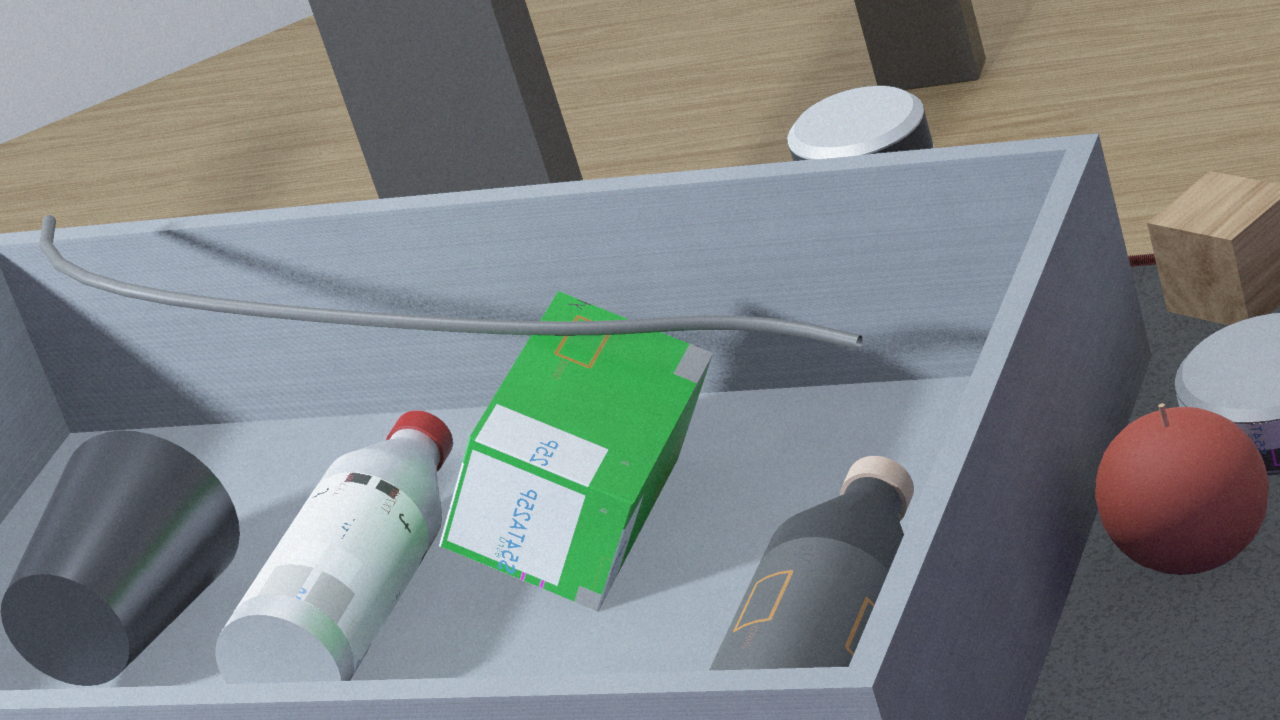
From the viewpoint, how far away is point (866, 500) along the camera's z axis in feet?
4.846

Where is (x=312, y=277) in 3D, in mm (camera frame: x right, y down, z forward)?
(-163, -41, 1735)

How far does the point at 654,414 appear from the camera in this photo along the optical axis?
156.7 cm

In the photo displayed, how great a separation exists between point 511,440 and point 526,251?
0.178 meters

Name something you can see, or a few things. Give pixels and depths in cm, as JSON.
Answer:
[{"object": "bottle", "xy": [341, 562], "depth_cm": 155.3}]

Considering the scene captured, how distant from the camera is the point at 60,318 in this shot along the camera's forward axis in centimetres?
180.3

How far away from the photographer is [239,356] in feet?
5.838

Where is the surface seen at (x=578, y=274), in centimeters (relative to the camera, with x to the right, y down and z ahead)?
(-3.0, -4.1, 168.2)

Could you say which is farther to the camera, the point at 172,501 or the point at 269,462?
the point at 269,462

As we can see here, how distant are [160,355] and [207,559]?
0.202m

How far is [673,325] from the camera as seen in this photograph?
1.587m

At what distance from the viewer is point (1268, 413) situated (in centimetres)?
149.1

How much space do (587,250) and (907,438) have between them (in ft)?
0.604

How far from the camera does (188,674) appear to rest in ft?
5.281

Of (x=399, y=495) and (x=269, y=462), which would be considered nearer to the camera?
(x=399, y=495)

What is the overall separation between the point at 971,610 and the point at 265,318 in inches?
20.72

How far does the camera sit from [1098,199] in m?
1.555
